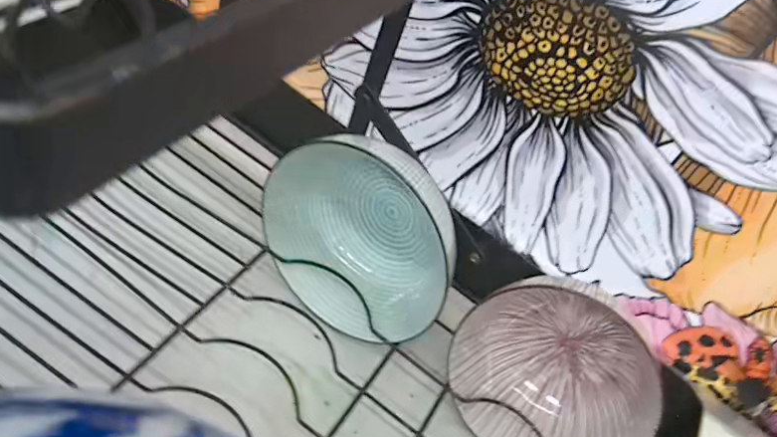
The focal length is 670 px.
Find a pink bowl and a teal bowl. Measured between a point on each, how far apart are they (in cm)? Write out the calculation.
Pink bowl: at (547, 375), depth ≈ 39.9 cm
Teal bowl: at (358, 236), depth ≈ 38.9 cm
Difference across the image ≈ 13.6 cm
Depth difference = 39.9 - 38.9 = 1.0 cm
Total distance = √(difference across the image² + depth difference²) = √(13.6² + 1.0²) = 13.6 cm
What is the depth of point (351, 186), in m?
0.36
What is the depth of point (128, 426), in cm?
6.8
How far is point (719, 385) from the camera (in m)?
0.52
